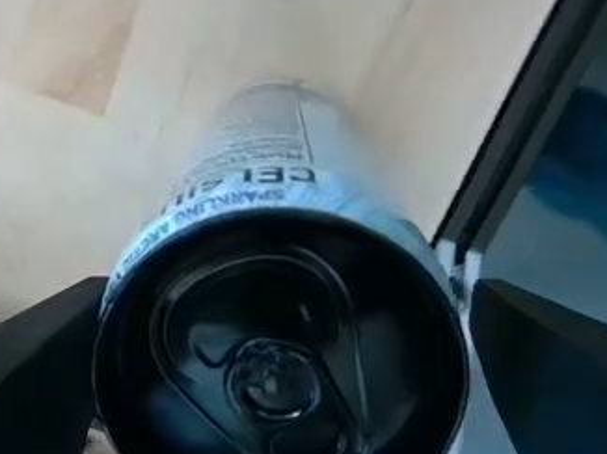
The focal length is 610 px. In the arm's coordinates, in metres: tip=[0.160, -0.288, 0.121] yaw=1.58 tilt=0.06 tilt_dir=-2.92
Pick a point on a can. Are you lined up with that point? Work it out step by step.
Can: at (283, 348)
Going straight down, the gripper lands at: (299, 306)
Offset right in the picture ≈ -0.004 m
Offset up in the picture ≈ 0.000 m
Picture right, in the arm's axes = (cos(yaw), sin(yaw)) = (cos(1.58), sin(1.58)) = (-0.009, 1.000)
Picture up, in the arm's axes = (-sin(yaw), cos(yaw)) = (-1.000, -0.009)
Move = offset right · picture right + offset up · picture up = -0.004 · (-0.009, 1.000) + 0.000 · (-1.000, -0.009) = (0.000, -0.004) m
New position = tip + move = (0.160, -0.288) + (0.000, -0.004) = (0.160, -0.292) m
Distance to move = √(0.000² + (-0.004)²) = 0.004 m
Lined up (within 0.02 m)? 0.004 < 0.02, so yes
